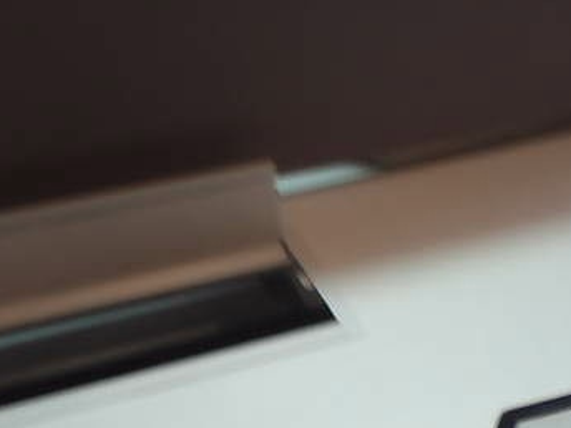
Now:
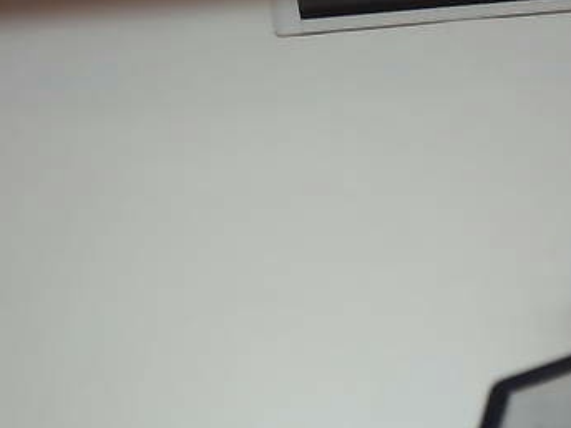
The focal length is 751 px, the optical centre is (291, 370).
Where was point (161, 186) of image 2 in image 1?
out of view
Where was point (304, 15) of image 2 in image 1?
out of view
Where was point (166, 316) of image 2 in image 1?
out of view
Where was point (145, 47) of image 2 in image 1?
out of view
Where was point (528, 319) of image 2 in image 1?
out of view
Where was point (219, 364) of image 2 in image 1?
out of view
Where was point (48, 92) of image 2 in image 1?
out of view
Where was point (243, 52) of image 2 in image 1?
out of view
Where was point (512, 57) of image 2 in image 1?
out of view
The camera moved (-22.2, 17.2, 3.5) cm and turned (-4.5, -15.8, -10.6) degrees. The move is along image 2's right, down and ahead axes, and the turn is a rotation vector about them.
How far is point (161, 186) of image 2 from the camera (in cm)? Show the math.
Match in image 1: out of view, so can't triangulate
Depth by eye ≈ 30.3 cm
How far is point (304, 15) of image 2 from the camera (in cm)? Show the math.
Match in image 1: out of view, so can't triangulate
Depth by eye ≈ 39.9 cm
